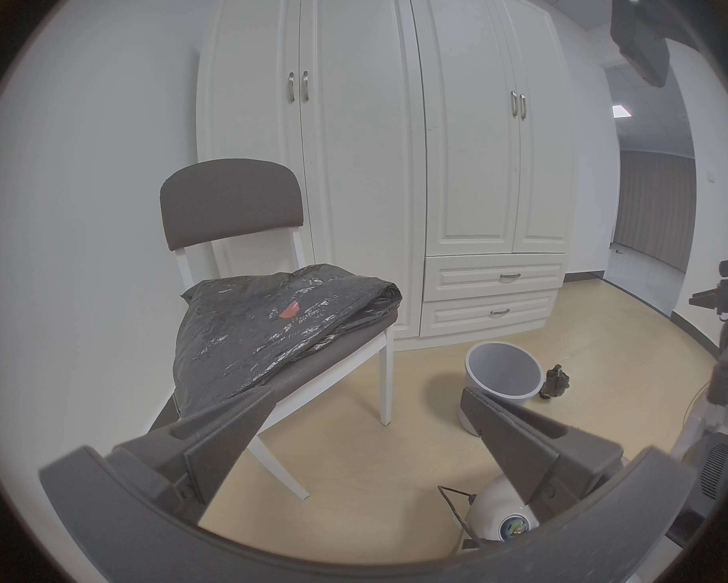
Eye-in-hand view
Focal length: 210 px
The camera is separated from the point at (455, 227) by 69.1 cm.
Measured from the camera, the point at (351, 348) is 33.0 cm away.
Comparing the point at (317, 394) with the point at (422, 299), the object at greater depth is the point at (422, 299).
